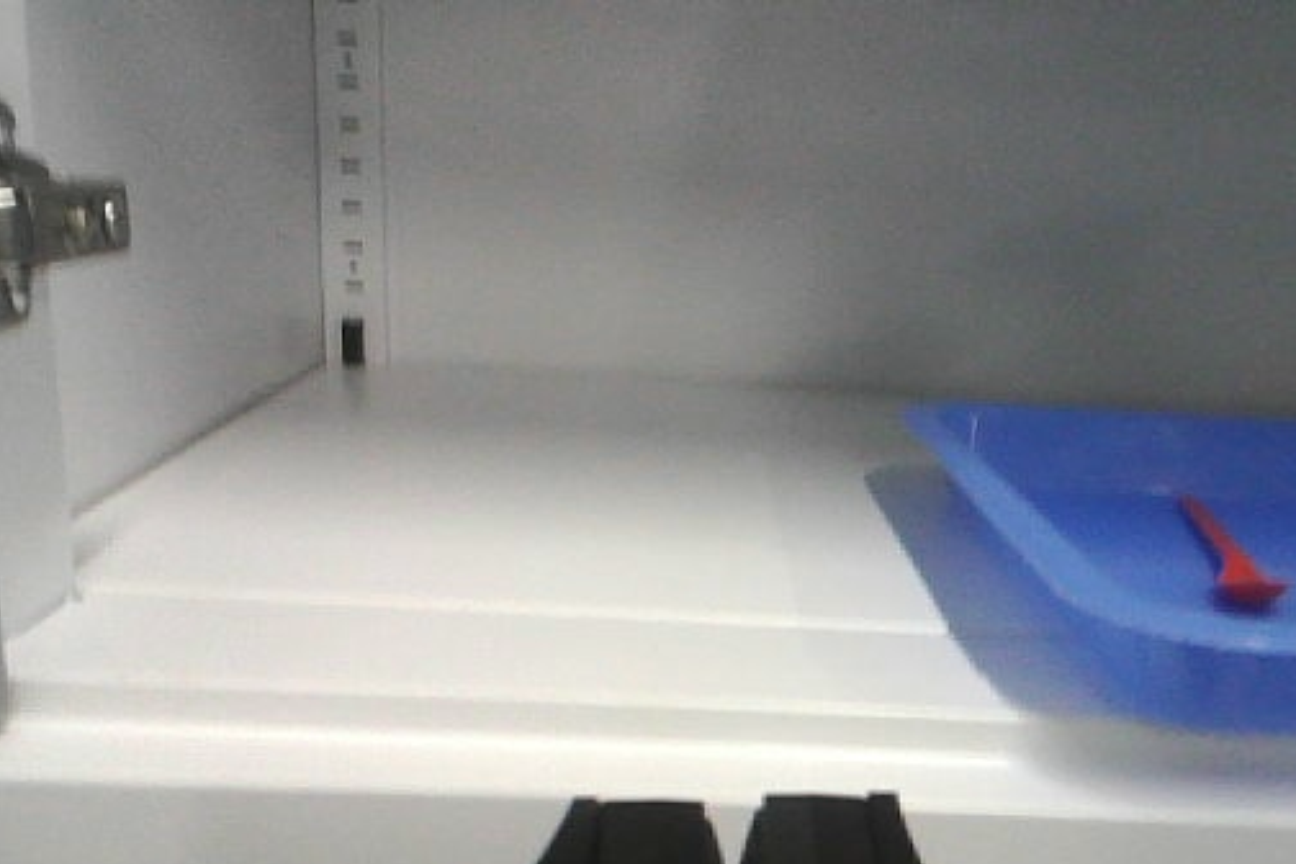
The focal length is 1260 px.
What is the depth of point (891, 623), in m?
0.333
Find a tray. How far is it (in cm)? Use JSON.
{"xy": [1279, 659], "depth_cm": 24.8}
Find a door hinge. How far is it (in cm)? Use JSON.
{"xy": [1, 217], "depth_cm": 23.2}
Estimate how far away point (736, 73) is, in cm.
62.0
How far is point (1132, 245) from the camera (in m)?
0.653
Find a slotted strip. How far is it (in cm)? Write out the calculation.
Position in the image: (348, 178)
Endpoints: (320, 184), (384, 182)
Apparent span = √((384 - 320)² + (184 - 182)²) = 64 px
Real span ≈ 3.0 cm
Distance = focal length · real span / apparent span = 1260 · 3.0 / 64 = 59.1 cm
